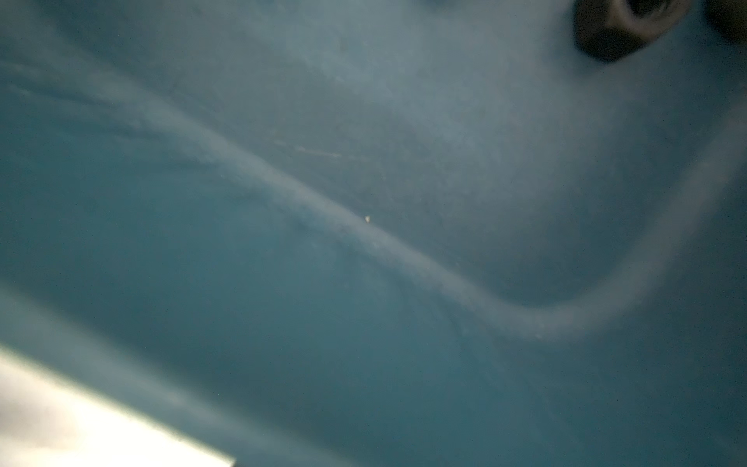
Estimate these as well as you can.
Only counting the approach direction, the black nut at pixel (616, 26) is forward of the fingertip plane by 2.0 centimeters.
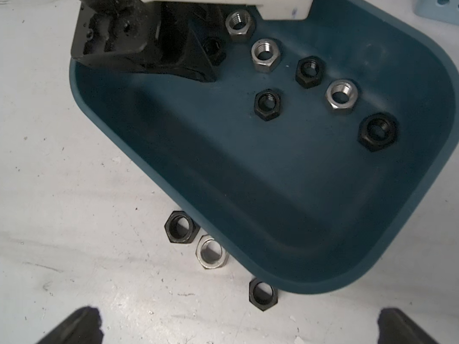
Only counting the approach direction, the black nut at pixel (379, 126) is forward of the fingertip plane by 15.0 centimeters.
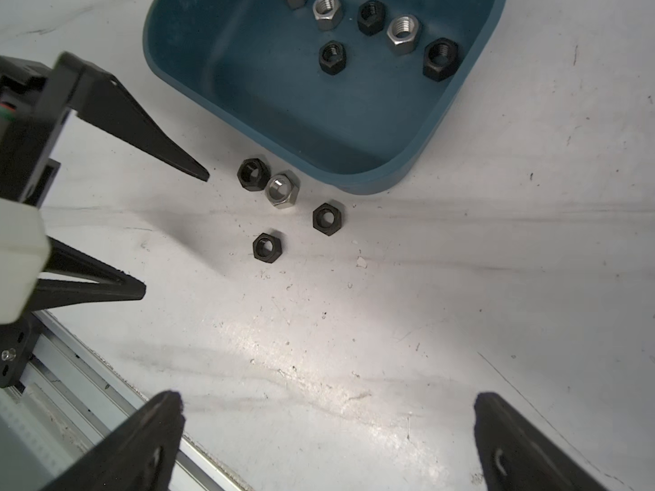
Only counting the approach direction, the silver nut at pixel (325, 6) is forward of the fingertip plane by 26.6 centimeters.
